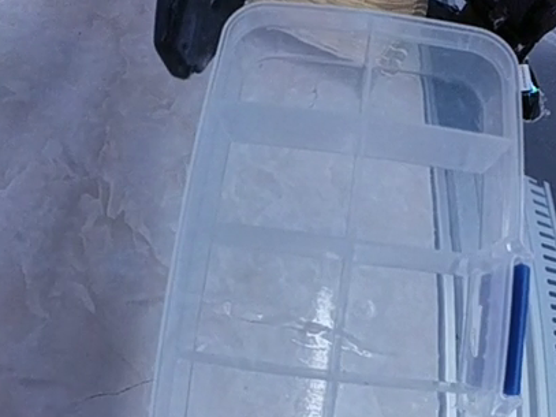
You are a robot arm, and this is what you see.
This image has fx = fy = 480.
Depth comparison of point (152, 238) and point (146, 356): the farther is point (152, 238).
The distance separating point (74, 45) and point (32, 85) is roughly 47 millimetres.
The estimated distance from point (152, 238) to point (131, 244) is 12 millimetres.
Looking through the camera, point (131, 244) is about 256 millimetres away.
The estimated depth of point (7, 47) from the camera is 302 millimetres.
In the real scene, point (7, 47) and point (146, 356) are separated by 244 millimetres, point to point.
